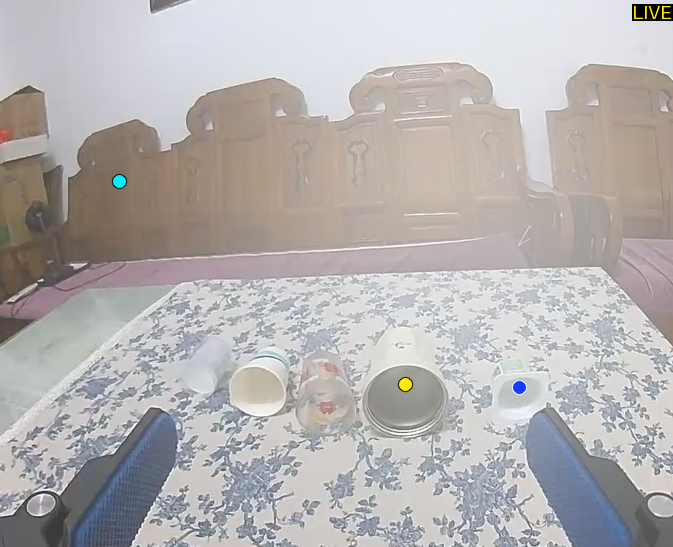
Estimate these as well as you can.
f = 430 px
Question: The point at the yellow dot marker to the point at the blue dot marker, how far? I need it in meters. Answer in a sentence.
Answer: Measured point to point, the point at the yellow dot marker and the point at the blue dot marker are 0.13 m apart.

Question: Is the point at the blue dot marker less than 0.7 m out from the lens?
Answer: Yes

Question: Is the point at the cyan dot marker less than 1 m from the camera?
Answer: No

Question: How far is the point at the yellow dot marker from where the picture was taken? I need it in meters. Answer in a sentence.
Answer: From where the picture was taken, the point at the yellow dot marker is about 0.46 m away.

